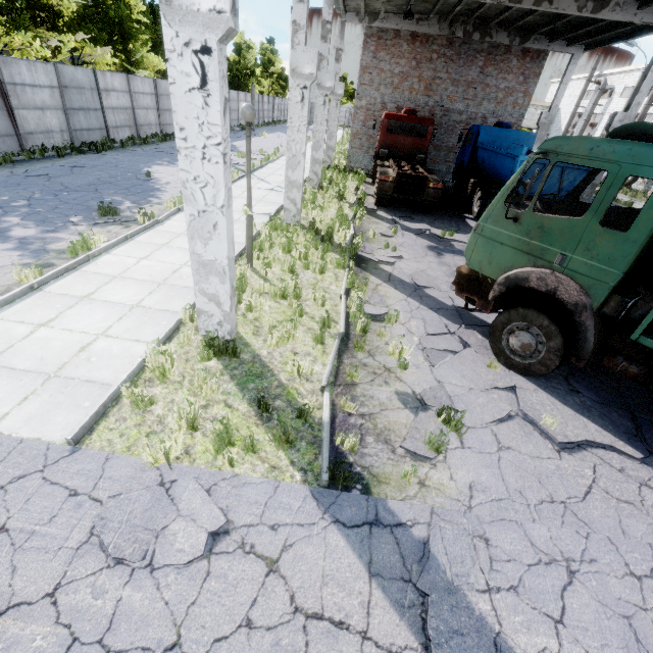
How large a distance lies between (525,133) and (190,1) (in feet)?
60.9

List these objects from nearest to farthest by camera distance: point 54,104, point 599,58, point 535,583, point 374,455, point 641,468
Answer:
point 535,583, point 374,455, point 641,468, point 54,104, point 599,58

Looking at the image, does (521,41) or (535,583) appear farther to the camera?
(521,41)

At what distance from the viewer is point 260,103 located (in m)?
47.4

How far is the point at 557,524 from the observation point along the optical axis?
3746 millimetres

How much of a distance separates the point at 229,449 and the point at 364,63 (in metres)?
23.7

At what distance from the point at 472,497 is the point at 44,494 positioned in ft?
15.4

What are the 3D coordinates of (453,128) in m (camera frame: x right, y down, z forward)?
(8.18, -12.78, 21.03)

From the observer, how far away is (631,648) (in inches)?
114

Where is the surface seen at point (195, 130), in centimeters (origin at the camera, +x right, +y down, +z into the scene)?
(-163, -244, 406)

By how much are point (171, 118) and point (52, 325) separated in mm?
27383

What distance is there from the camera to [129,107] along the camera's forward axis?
835 inches

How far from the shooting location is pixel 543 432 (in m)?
4.89

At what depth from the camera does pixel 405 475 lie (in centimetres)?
396

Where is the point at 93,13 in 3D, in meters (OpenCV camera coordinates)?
(-15.53, -20.83, 21.75)

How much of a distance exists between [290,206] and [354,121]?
46.0ft

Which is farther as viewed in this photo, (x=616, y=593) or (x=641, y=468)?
(x=641, y=468)

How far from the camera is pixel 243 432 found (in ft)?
14.0

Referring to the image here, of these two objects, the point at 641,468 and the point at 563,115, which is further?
the point at 563,115

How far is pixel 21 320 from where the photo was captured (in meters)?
5.57

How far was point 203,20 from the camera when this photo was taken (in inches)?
137

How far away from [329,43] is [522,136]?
10.5 meters

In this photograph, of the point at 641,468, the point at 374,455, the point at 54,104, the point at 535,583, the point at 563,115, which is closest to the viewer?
the point at 535,583
